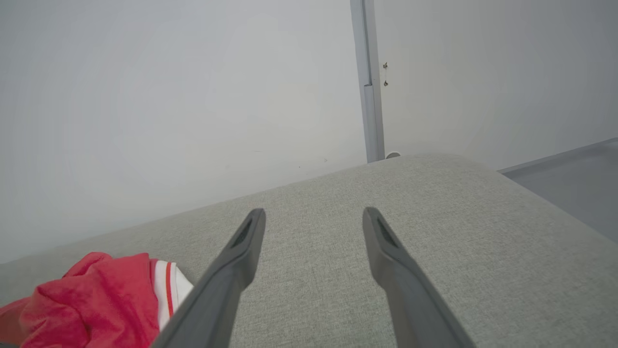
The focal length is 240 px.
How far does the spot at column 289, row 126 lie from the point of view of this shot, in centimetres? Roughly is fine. 51
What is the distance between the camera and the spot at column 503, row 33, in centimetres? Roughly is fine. 56
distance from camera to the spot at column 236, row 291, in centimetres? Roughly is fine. 7
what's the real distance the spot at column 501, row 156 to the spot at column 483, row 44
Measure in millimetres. 366
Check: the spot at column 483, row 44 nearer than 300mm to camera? No.
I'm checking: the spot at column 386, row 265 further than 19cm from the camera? No.
